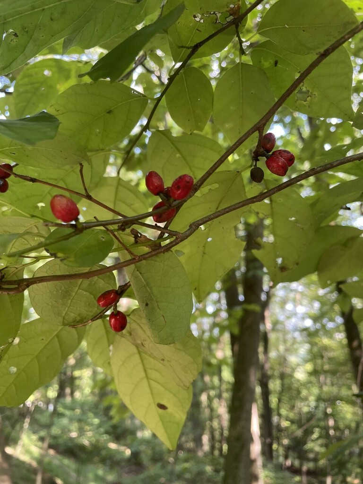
Looking through the camera, the brown branch at (x=96, y=202) is about 160 mm away.
The camera sees the shiny red fruit at (x=64, y=208) at a depth of 147 mm.
From where the picture was taken, the dark green leaf at (x=130, y=47) is about 155 mm away.
The distance between the camera and the surface at (x=95, y=138) comes out to 225 mm.
